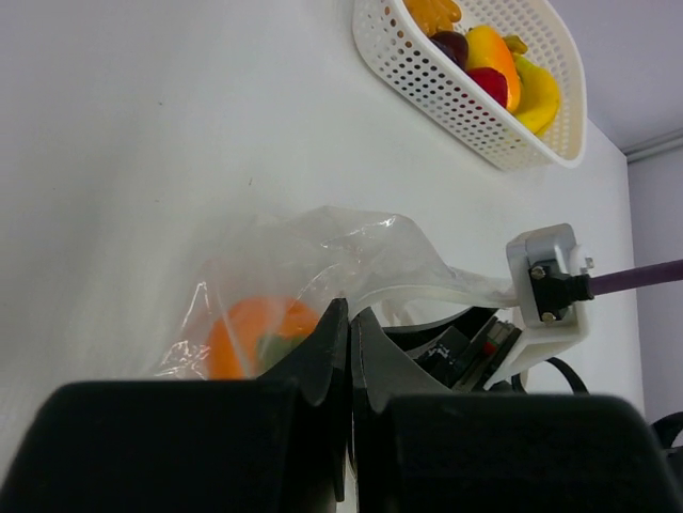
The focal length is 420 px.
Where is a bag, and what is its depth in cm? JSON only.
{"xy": [261, 294], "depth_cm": 31.6}
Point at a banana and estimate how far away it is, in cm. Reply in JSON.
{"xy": [539, 104], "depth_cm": 51.7}
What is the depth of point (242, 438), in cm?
3.2
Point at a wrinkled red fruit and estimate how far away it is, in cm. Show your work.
Pixel: (492, 80)
Endpoints: (478, 68), (507, 95)
Span in pixels = √((507 - 478)² + (95 - 68)²) = 40 px
True span ≈ 4.5 cm
Depth = focal length · true span / span in pixels = 420 · 4.5 / 40 = 47.2 cm
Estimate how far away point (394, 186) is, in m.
0.431
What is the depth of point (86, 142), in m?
0.271
